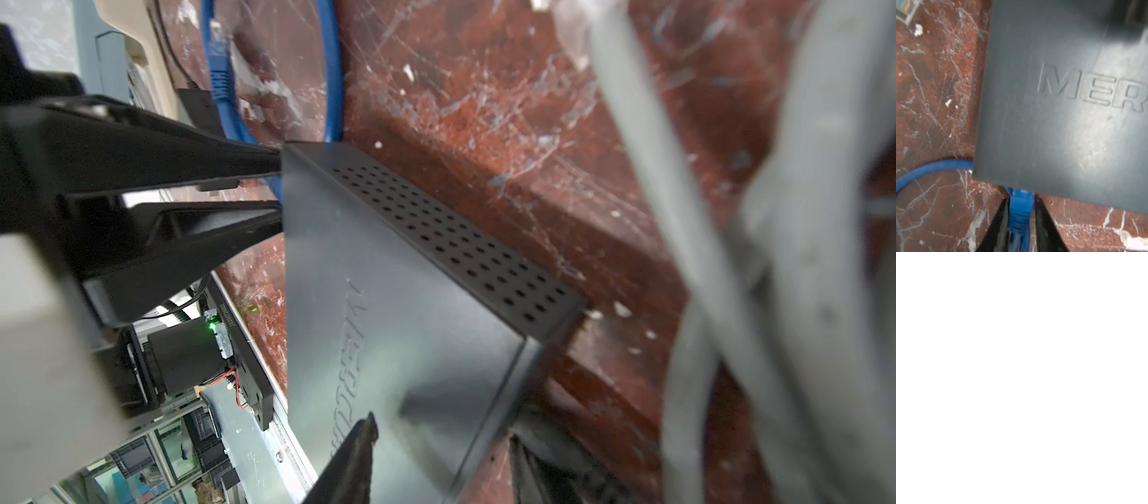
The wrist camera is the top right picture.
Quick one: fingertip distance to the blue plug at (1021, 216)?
13mm
